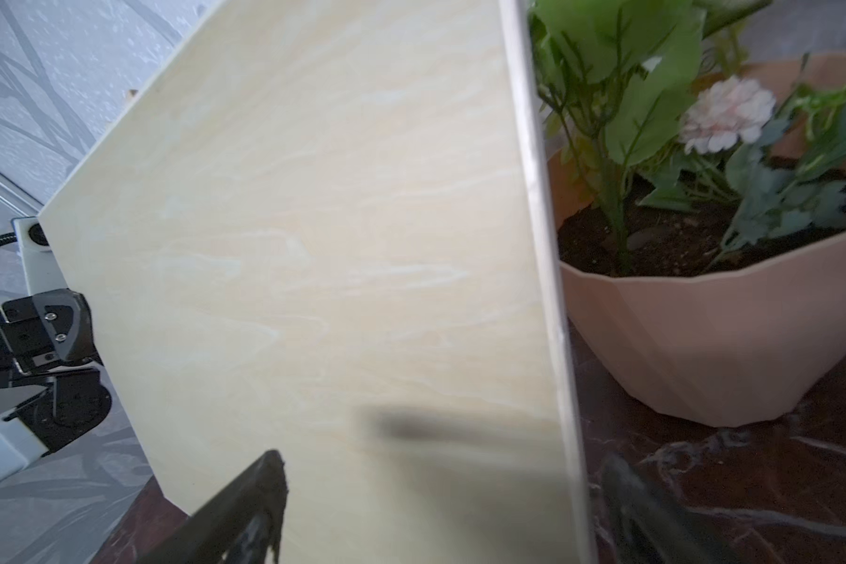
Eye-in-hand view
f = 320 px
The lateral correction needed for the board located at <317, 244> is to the left.
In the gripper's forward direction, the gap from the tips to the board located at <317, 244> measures 4 centimetres.
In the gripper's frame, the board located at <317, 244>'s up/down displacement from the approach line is 5 centimetres up.
